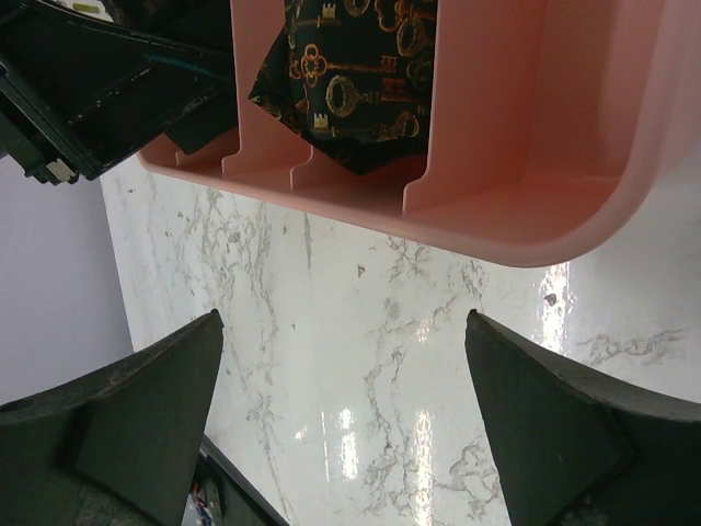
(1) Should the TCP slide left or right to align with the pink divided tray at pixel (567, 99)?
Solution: right
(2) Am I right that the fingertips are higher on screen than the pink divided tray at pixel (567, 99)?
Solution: no
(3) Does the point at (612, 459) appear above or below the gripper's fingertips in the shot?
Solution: below
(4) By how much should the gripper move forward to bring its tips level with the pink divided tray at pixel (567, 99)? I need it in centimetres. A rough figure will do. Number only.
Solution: 7
